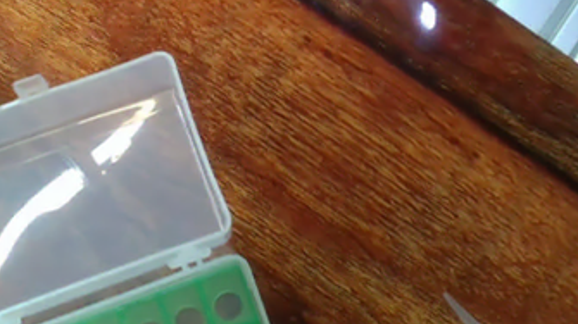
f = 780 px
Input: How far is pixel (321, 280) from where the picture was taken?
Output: 451 millimetres.
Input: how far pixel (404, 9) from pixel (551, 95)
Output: 99 millimetres.
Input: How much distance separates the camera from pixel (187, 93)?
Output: 446 millimetres.
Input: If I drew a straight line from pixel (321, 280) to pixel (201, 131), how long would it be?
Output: 110 millimetres.
